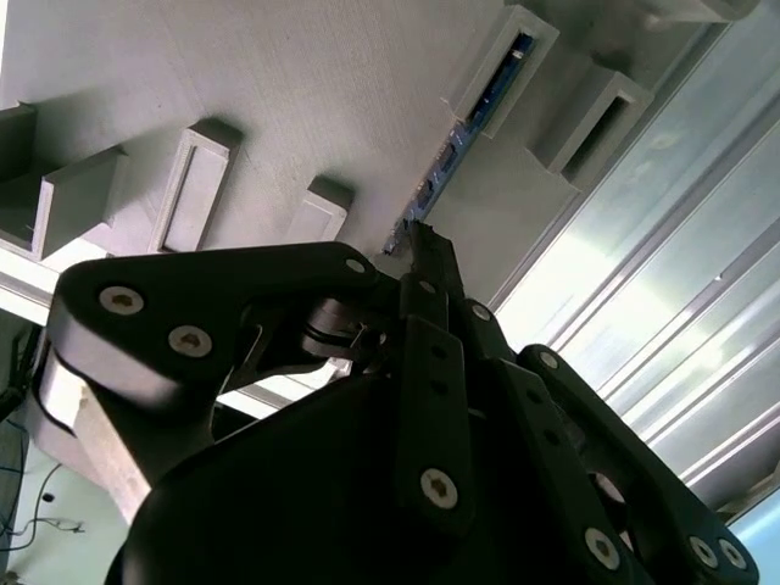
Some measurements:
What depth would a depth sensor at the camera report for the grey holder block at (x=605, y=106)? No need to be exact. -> Approximately 15 cm.
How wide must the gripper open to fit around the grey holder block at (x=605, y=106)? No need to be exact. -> 2 cm, roughly.
